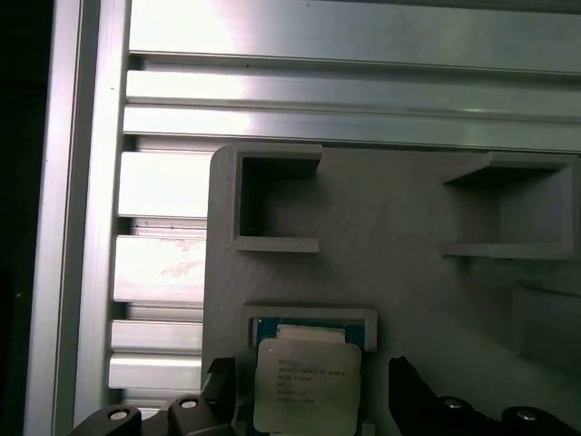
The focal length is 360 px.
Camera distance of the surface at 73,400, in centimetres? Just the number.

16.7

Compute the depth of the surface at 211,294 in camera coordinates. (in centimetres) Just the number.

16.4

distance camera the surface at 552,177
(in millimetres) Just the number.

134

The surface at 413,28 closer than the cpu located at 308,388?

No

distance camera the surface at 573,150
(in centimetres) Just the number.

17.6

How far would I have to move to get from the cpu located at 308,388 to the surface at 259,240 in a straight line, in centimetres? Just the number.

6.6

